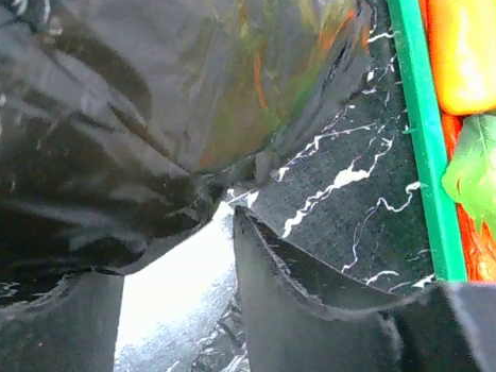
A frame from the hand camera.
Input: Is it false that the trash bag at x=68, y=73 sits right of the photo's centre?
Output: Yes
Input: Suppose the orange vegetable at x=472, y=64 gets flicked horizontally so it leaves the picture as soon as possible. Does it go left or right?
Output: Right
